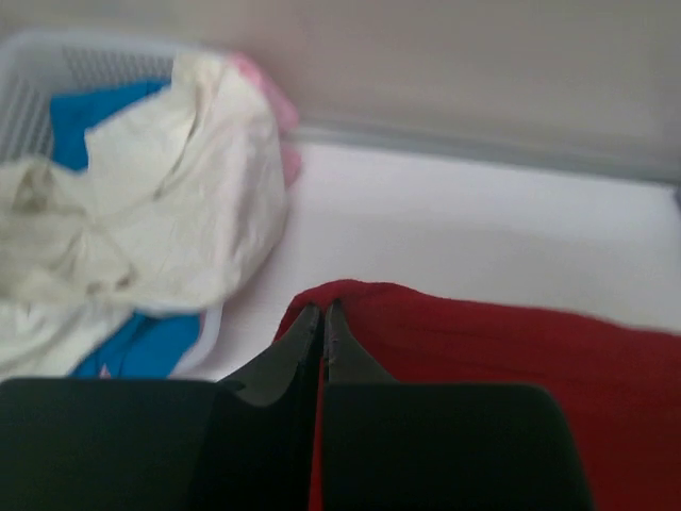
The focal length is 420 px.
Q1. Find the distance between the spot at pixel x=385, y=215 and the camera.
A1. approximately 546 millimeters

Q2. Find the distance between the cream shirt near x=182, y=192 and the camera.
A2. approximately 455 millimeters

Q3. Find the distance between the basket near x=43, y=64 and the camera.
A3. approximately 457 millimeters

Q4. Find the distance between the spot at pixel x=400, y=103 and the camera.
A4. approximately 540 millimeters

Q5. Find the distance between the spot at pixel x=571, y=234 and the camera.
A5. approximately 579 millimeters

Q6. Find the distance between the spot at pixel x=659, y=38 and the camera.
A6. approximately 423 millimeters

